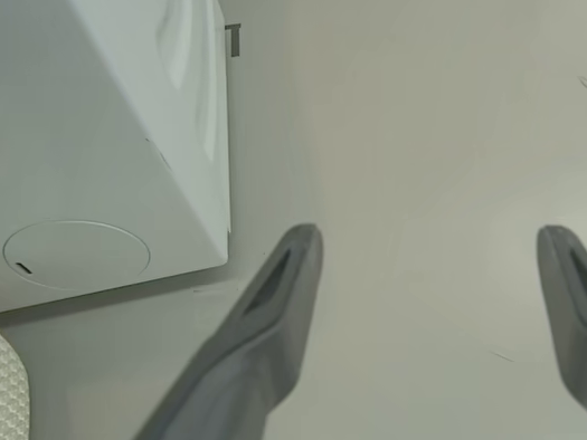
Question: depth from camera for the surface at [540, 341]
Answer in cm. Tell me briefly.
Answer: From the viewpoint of this photo, the surface at [540, 341] is 44.9 centimetres away.

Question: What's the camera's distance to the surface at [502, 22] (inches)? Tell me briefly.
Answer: In this image, the depth of the surface at [502, 22] is roughly 29.0 inches.

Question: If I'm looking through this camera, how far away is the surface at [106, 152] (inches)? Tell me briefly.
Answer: The camera is separated from the surface at [106, 152] by 16.0 inches.

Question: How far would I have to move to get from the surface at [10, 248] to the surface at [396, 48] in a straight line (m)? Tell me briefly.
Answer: The surface at [10, 248] and the surface at [396, 48] are 0.510 metres apart.

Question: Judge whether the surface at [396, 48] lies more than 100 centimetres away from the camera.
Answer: No.

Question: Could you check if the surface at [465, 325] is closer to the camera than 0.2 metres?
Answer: No.

